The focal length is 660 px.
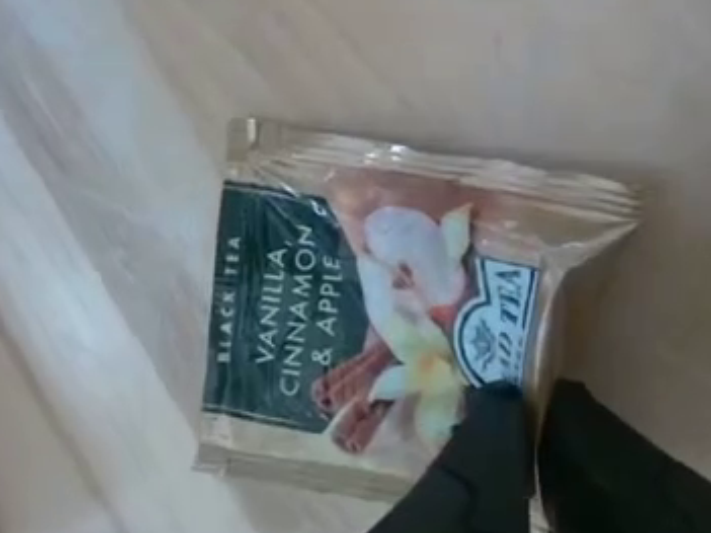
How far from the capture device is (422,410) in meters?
0.11

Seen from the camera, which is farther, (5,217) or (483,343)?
(5,217)

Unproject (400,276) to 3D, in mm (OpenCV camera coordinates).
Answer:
(8, 2, 106)

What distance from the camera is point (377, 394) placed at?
112mm

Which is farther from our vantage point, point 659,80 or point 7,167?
point 7,167

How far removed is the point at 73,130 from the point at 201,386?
57 millimetres

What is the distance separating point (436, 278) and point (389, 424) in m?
0.03

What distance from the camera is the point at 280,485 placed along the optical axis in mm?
136

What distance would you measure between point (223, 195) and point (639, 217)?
0.232 ft

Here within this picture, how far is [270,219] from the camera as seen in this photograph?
4.60 inches

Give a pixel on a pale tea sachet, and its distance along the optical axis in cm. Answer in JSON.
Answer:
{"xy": [387, 321], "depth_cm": 10.8}

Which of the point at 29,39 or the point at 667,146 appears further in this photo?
the point at 29,39

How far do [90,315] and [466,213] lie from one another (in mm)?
95

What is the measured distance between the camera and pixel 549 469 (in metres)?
0.09

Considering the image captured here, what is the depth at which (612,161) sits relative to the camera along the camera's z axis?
0.283 feet

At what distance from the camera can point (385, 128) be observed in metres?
0.10

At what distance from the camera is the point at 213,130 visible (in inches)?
4.84

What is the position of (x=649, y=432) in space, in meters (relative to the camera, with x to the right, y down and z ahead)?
(0.044, 0.025, 0.092)
